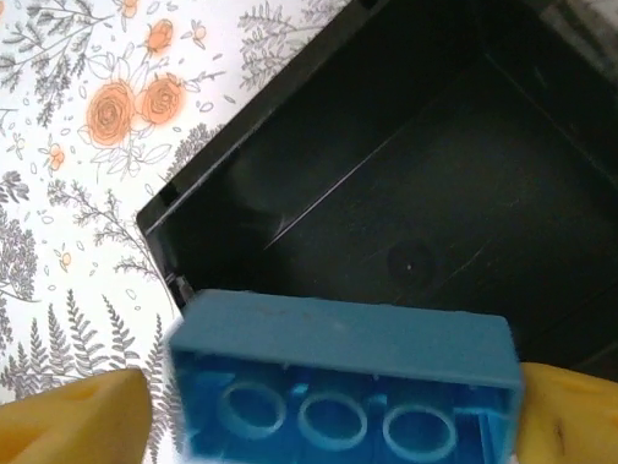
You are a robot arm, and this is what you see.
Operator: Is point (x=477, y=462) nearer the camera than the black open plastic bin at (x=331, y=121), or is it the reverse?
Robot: point (x=477, y=462)
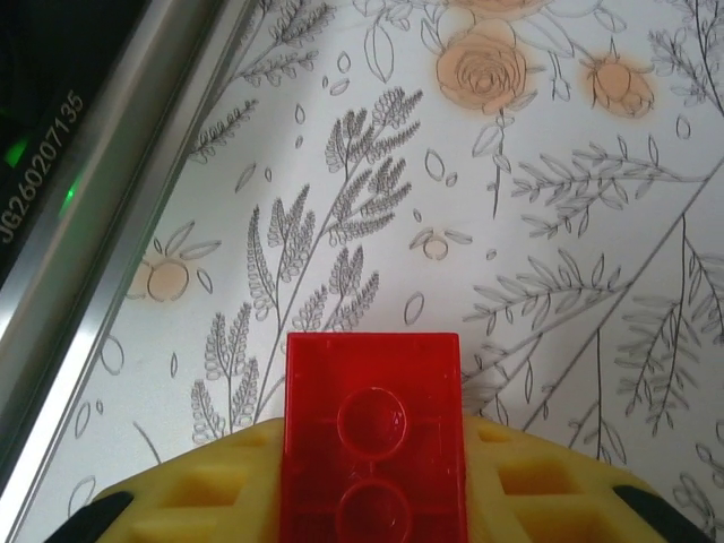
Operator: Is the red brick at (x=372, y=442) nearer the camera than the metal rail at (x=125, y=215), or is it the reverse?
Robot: the red brick
